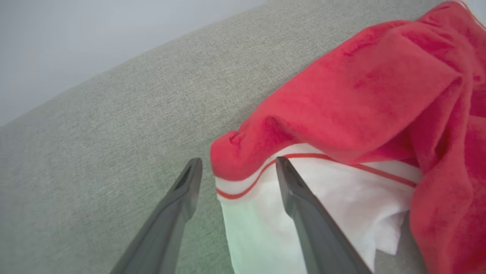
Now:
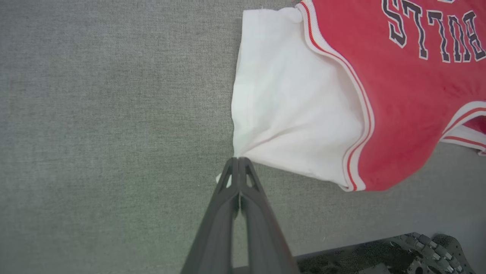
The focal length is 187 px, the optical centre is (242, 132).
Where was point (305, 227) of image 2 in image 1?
out of view
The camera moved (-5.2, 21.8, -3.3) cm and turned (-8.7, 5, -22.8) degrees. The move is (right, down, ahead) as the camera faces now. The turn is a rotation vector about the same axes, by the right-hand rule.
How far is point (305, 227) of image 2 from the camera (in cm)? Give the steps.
Match in image 1: out of view, so can't triangulate
Estimated depth ≈ 16.4 cm
